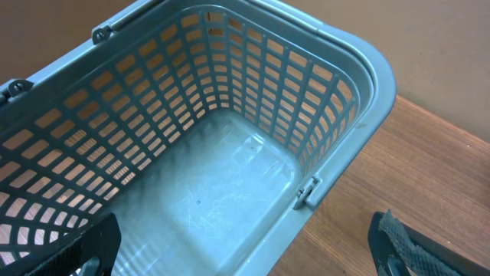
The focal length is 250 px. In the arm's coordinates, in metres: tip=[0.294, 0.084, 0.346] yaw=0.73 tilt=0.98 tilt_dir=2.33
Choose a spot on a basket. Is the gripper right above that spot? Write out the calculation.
Basket: at (193, 126)
Where the gripper would land: (248, 250)
Gap right in the image: about -0.116 m
Gap up in the image: about 0.247 m
Image right, in the arm's axes = (cos(yaw), sin(yaw)) = (cos(0.73), sin(0.73)) = (0.745, 0.667)
Image up, in the arm's axes = (-sin(yaw), cos(yaw)) = (-0.667, 0.745)
Move = gap right * image right + gap up * image up = -0.116 * (0.745, 0.667) + 0.247 * (-0.667, 0.745) = (-0.251, 0.107) m
New position = tip + move = (0.294, 0.084) + (-0.251, 0.107) = (0.043, 0.191) m
Length of the move = sqrt((-0.251)^2 + 0.107^2) = 0.273 m
Lined up (within 0.02 m)? 0.273 >= 0.02, so no
